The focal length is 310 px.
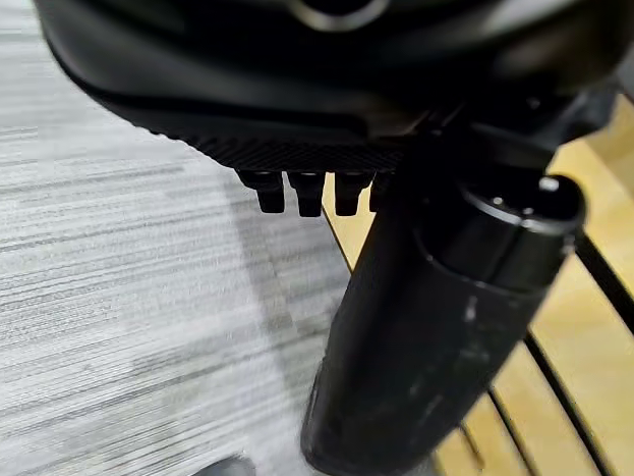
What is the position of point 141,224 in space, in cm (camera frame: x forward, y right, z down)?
(69.7, -38.2, -2.8)

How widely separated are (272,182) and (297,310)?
599 mm

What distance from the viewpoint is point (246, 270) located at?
0.704 m

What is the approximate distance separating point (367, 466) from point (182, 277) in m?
0.648

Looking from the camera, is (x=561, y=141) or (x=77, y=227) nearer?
(x=561, y=141)

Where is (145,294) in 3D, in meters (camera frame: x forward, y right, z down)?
(0.628, -0.342, 0.113)

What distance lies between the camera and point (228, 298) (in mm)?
664

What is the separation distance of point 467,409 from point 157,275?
68.5 cm

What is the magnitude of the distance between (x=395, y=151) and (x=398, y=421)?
6.7 cm

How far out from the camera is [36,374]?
528 mm

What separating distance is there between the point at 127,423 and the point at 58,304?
0.838 ft

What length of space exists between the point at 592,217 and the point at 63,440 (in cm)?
75.2

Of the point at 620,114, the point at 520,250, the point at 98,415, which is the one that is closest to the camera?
the point at 520,250

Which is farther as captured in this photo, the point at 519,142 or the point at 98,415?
the point at 98,415

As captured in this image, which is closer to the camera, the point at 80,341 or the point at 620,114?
the point at 620,114

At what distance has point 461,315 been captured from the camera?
60 millimetres

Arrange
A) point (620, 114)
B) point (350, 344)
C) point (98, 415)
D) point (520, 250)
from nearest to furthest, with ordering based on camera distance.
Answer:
point (520, 250), point (350, 344), point (620, 114), point (98, 415)

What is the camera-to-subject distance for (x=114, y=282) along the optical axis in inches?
24.67

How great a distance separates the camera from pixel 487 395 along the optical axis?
353 millimetres

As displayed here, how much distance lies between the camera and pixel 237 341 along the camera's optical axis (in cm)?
62.6

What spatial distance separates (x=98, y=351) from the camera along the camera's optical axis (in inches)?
22.23

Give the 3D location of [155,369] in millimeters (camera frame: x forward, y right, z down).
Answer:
(570, -296, 242)

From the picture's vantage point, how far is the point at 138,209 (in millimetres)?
711
